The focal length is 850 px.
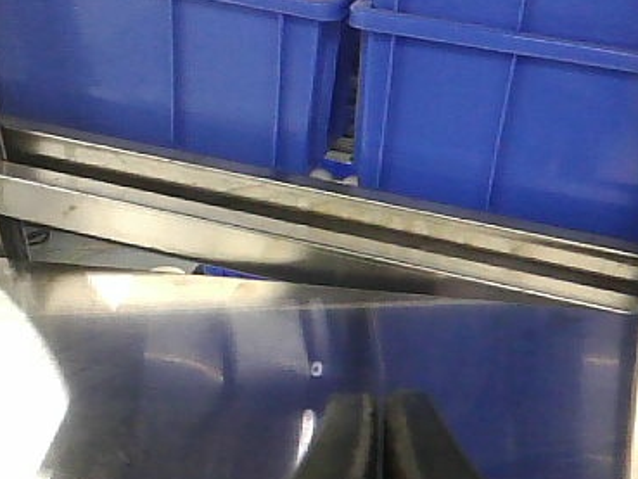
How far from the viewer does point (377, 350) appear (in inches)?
24.38

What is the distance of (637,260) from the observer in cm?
67.4

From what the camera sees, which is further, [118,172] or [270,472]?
[118,172]

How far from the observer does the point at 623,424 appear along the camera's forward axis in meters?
0.531

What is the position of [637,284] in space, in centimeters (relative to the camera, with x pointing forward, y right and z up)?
(67.9, 25.8, -3.7)

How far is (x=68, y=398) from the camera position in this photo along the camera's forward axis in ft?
1.928

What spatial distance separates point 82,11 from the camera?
786 millimetres

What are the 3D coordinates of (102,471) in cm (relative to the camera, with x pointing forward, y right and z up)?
(52.1, -12.8, -13.8)

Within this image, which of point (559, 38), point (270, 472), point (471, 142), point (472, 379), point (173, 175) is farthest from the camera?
point (173, 175)

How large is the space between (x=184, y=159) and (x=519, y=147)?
11.63 inches

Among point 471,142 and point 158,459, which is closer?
point 158,459

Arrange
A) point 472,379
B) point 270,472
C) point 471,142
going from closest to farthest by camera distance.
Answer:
point 270,472, point 472,379, point 471,142

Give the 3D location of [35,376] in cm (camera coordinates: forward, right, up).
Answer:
(61.5, -19.7, -9.6)

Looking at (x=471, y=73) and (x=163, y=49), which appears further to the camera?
(x=163, y=49)

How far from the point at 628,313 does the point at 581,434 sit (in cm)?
15.1

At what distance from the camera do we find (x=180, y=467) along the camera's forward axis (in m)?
0.521

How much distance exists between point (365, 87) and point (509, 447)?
0.347 m

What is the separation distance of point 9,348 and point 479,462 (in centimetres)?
35.7

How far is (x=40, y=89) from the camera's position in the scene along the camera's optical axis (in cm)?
84.1

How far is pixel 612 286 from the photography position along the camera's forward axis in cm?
68.5

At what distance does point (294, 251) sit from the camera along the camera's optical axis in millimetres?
726

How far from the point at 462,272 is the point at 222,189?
0.741 feet

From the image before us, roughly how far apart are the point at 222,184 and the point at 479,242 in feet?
0.760
